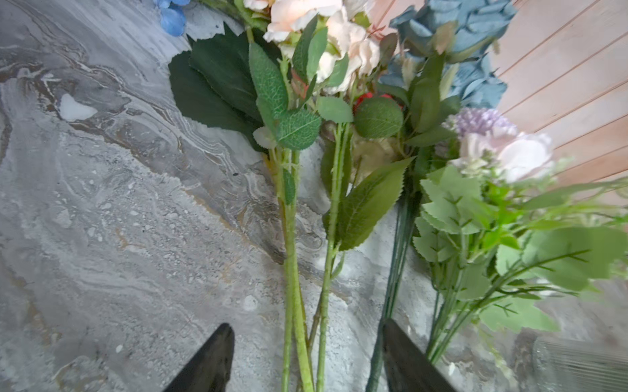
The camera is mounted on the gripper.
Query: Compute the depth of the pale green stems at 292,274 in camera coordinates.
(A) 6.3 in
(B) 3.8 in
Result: A
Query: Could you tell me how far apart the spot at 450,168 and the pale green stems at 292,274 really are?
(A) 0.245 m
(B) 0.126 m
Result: B
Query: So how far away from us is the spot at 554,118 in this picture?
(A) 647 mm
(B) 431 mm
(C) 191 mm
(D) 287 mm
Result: B
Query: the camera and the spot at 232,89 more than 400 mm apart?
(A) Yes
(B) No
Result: B
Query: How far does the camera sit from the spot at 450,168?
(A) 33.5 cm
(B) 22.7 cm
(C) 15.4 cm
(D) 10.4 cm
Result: C
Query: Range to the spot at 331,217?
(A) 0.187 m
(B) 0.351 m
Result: A
